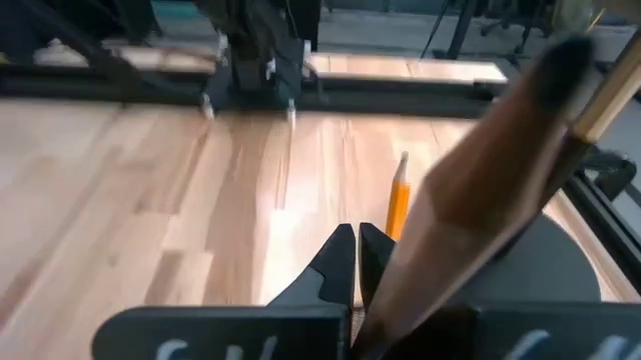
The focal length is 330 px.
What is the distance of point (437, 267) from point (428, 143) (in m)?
0.38

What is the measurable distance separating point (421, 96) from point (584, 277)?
0.31 m

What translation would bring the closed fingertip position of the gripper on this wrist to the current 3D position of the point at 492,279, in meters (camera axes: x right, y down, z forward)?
(0.117, 0.057, 0.139)

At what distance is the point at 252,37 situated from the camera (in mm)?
369

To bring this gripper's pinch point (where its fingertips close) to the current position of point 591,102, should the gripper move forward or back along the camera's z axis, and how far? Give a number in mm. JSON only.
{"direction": "forward", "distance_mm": 64}

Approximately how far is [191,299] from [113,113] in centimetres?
29.4

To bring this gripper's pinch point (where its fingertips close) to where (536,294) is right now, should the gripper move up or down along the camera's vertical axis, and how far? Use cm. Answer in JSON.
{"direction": "down", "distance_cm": 6.6}

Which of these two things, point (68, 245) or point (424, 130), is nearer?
point (68, 245)

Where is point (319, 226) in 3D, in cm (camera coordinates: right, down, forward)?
(-0.5, 4.2, 30.8)

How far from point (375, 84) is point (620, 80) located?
0.35m

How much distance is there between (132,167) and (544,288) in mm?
397

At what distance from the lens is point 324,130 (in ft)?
1.37

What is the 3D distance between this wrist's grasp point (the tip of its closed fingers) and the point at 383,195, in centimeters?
23.9

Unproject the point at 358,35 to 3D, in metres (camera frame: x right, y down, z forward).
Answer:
(0.271, -1.220, 2.705)

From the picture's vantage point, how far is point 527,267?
25.7cm

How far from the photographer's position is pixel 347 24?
2880 mm

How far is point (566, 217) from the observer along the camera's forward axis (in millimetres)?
333

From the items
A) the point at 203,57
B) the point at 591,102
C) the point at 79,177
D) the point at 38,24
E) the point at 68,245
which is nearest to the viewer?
the point at 591,102

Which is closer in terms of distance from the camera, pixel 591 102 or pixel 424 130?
pixel 591 102

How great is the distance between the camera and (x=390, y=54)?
8.115 ft

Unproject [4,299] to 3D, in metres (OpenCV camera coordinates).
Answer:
(-0.237, 0.087, 0.239)

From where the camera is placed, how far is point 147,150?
0.37 meters

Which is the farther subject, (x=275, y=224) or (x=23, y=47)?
(x=23, y=47)

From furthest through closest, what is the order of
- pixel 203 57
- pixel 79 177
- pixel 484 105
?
pixel 203 57, pixel 484 105, pixel 79 177

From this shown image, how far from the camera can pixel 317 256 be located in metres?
0.08

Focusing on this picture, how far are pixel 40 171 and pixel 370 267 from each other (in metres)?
0.40

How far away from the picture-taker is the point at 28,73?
1.458 ft
